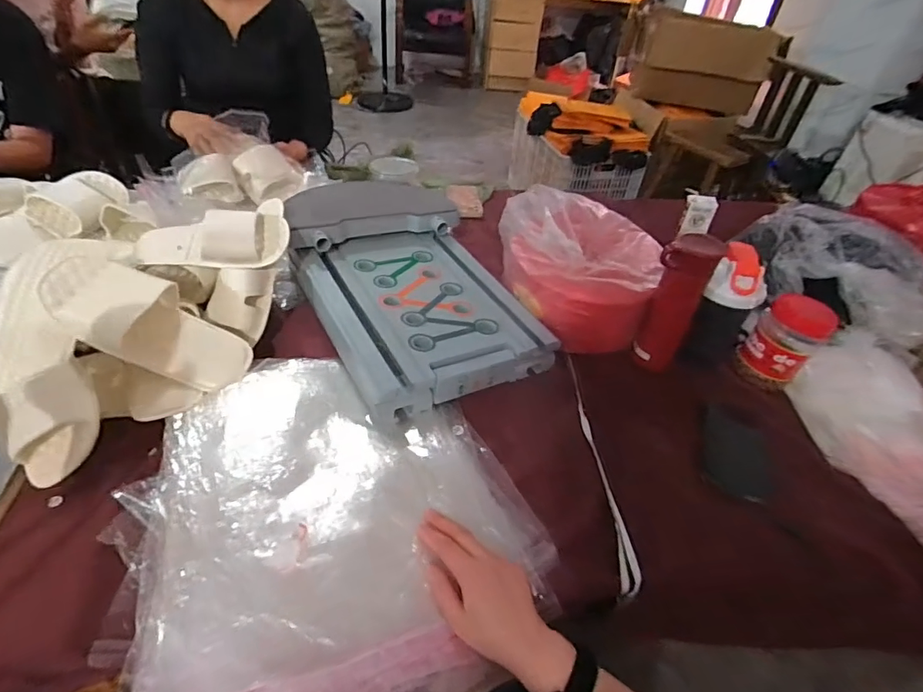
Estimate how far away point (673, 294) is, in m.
0.716
